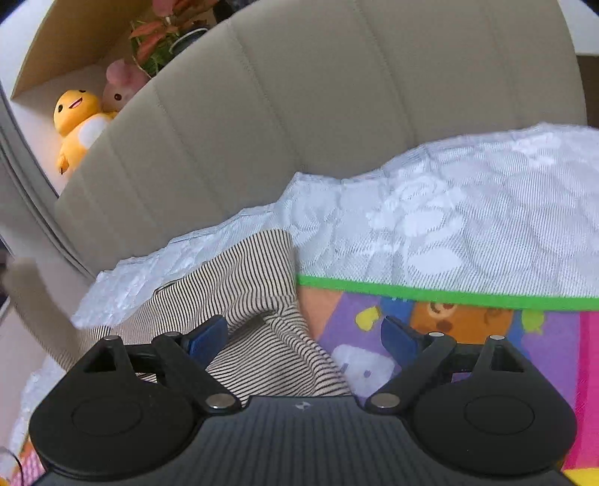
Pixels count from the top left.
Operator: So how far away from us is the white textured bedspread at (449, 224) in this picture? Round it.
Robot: 9 in
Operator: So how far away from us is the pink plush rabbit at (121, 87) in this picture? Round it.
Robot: 32 in
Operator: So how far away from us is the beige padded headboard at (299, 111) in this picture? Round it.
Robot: 15 in
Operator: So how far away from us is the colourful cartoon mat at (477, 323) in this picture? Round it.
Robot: 6 in
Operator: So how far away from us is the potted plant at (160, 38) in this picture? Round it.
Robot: 18 in
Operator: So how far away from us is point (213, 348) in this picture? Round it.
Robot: 5 in
